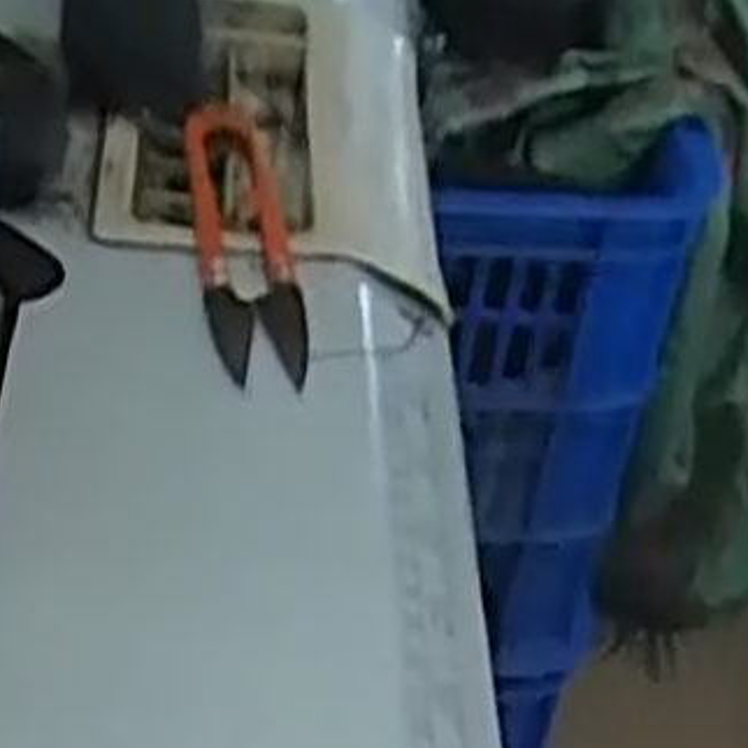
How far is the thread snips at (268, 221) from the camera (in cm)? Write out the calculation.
Edges: (207, 101), (245, 386)
Physical span ≈ 8.1 cm
Span in pixels = sqrt((245 - 207)^2 + (386 - 101)^2) = 288 px
Focal length ≈ 1850 px
Distance = focal length * physical span / span in pixels = 1850 * 8.1 / 288 = 52.0 cm
